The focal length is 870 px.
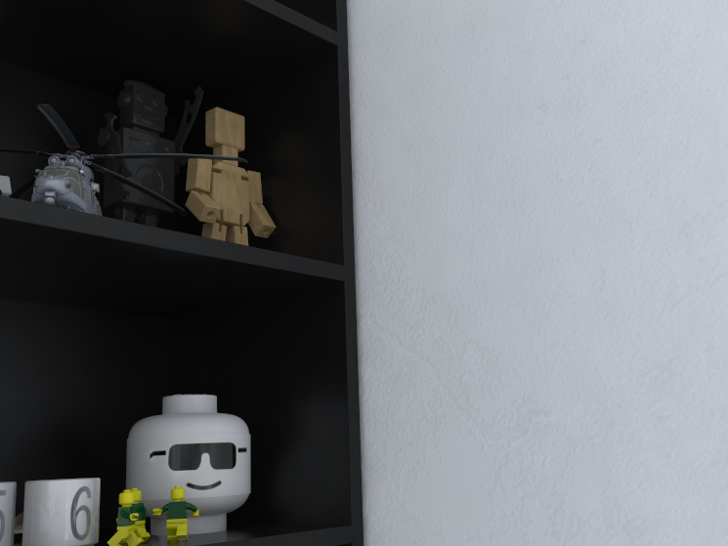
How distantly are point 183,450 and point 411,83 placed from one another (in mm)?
502

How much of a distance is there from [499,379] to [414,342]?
12 cm

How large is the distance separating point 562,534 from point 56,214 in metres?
0.56

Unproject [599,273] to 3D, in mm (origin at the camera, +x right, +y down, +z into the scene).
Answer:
(233, 0, 845)

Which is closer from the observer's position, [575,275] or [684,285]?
[684,285]

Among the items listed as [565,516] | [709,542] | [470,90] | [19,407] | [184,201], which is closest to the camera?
[709,542]

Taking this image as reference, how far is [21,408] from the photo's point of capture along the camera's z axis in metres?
1.07

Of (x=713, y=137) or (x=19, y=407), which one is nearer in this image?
(x=713, y=137)

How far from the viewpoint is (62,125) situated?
836 mm

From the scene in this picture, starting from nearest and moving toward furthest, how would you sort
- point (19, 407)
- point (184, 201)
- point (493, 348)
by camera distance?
point (493, 348) → point (19, 407) → point (184, 201)

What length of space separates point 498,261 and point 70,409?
579mm

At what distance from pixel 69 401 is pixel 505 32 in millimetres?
701

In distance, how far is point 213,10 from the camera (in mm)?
1012

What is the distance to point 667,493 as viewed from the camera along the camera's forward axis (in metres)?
0.77

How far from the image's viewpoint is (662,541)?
77 centimetres

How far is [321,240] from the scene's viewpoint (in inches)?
42.4

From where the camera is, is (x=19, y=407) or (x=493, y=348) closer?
(x=493, y=348)

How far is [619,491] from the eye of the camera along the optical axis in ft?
2.63

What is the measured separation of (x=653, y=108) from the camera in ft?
2.72

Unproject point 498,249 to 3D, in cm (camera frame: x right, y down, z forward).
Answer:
(15, -3, 93)

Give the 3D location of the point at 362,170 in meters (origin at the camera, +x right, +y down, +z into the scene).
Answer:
(0.00, -0.13, 1.08)

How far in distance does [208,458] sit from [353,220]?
0.33 metres

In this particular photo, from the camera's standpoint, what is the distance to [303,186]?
3.65ft
